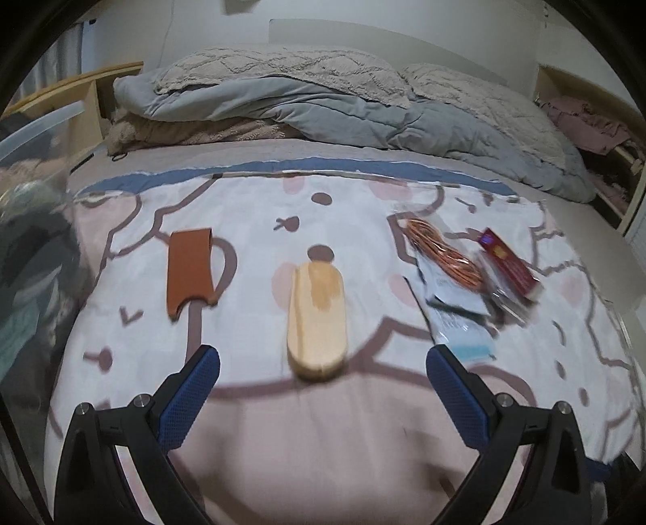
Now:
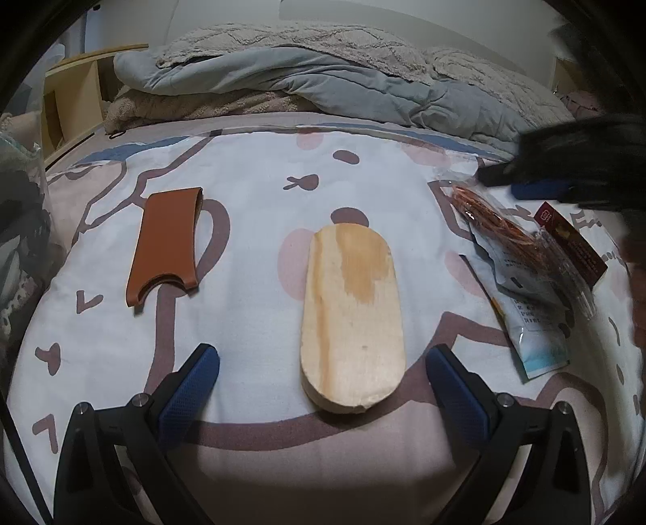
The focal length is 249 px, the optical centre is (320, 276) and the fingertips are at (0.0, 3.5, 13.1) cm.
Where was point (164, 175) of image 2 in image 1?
[176, 212]
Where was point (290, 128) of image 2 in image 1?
[277, 173]
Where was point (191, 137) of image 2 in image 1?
[196, 176]
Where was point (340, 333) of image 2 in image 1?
[309, 328]
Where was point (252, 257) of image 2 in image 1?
[254, 282]
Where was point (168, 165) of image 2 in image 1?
[179, 203]
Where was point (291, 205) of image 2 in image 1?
[279, 243]
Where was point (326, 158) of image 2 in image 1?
[306, 201]
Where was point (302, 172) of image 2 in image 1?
[287, 214]
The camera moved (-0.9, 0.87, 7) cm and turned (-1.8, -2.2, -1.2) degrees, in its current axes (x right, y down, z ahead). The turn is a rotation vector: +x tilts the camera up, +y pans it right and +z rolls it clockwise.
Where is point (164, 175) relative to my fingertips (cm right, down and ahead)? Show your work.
In image 1: (176, 212)
Lens distortion: too large to triangulate
Estimated depth ≈ 19.4 cm
Right of the camera ≈ -15.4 cm
Down from the camera ≈ -9.9 cm
Offset = (right, down, depth) − fingertips = (-15.4, -9.9, 19.4) − (0.0, 3.5, 13.1) = (-15.4, -13.4, 6.3) cm
Between the fingers? no
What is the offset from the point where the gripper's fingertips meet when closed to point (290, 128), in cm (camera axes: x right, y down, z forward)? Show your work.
In image 1: (277, 173)
Lens distortion: too large to triangulate
Estimated depth ≈ 22.9 cm
Right of the camera ≈ -3.2 cm
Down from the camera ≈ -15.8 cm
Offset = (right, down, depth) − fingertips = (-3.2, -15.8, 22.9) − (0.0, 3.5, 13.1) = (-3.2, -19.3, 9.8) cm
Between the fingers? no
